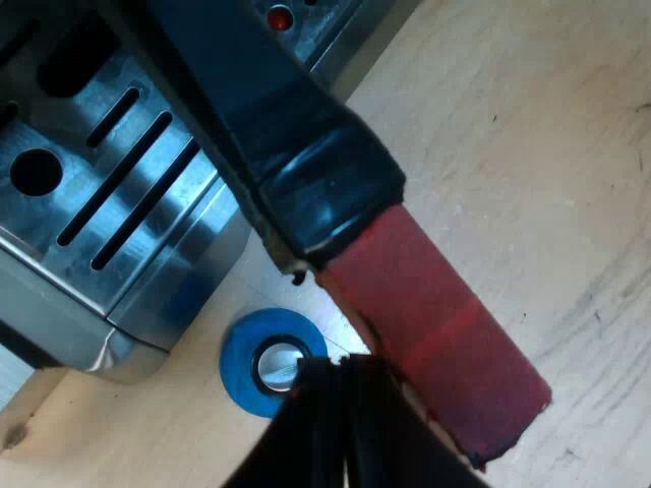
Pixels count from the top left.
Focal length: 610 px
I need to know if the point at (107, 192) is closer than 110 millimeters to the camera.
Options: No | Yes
No
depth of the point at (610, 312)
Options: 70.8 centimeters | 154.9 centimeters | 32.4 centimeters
32.4 centimeters
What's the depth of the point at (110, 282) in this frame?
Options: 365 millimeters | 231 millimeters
231 millimeters
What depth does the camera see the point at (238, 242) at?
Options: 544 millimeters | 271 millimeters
271 millimeters
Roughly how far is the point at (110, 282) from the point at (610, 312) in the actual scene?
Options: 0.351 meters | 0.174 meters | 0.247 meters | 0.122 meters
0.247 meters
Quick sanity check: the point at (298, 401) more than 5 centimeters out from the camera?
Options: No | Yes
Yes
